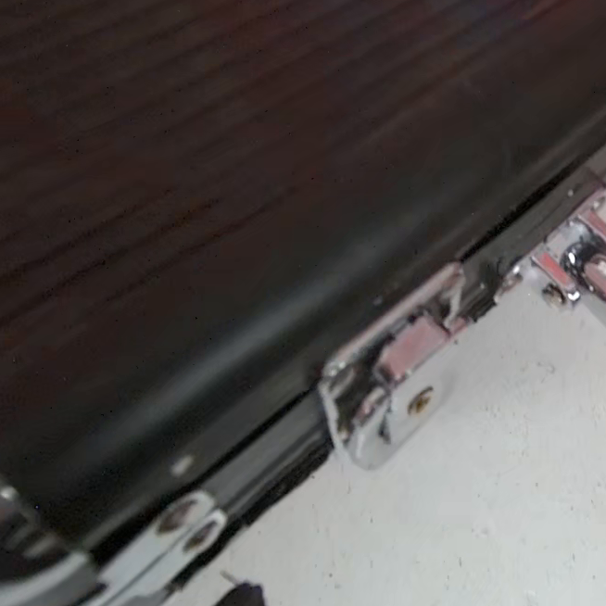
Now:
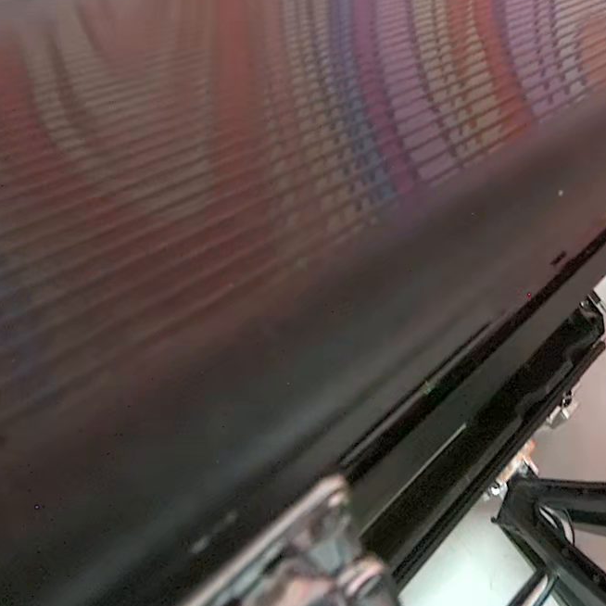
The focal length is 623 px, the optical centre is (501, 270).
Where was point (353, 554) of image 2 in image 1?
moved
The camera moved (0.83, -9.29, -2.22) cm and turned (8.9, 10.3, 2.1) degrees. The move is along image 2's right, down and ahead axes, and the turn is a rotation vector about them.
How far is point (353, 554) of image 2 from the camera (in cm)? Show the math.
Same point in image 1: it moved, so can't triangulate
Depth ≈ 7.2 cm
